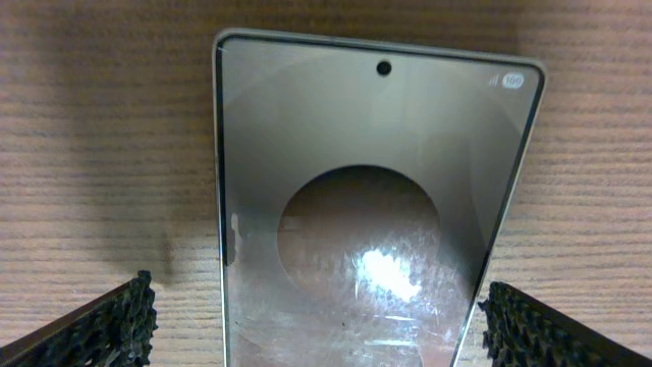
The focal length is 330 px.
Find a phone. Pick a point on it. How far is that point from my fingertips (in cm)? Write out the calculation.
Where the fingertips would meet: pixel (325, 301), depth ≈ 9.5 cm
Phone: pixel (372, 130), depth ≈ 8.1 cm
Forward = object depth − fingertip depth = 8.1 − 9.5 = -1.4 cm
Right of the fingertips ≈ 1.2 cm
Down from the fingertips ≈ -4.7 cm
Total distance = √(forward² + right² + down²) = √((-1.4)² + 1.2² + (-4.7)²) = 5.0 cm
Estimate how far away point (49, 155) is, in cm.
8.8
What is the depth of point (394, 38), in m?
0.08
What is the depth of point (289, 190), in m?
0.09
